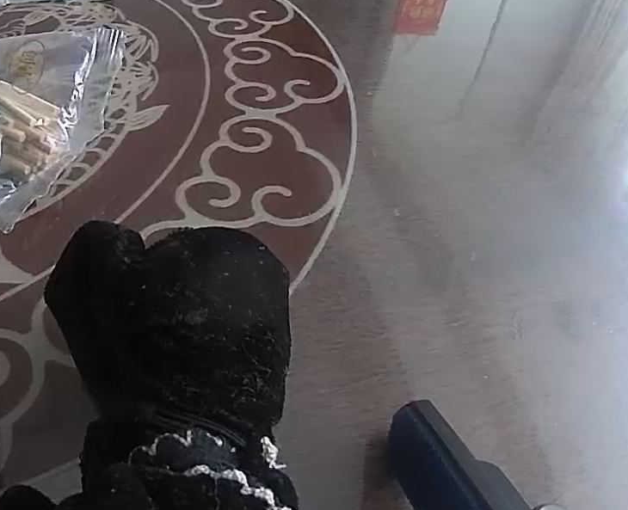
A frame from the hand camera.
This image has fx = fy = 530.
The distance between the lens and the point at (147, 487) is 70 mm.
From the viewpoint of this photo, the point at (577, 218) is 186 mm away.
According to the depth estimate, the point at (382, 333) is 140 mm from the camera.
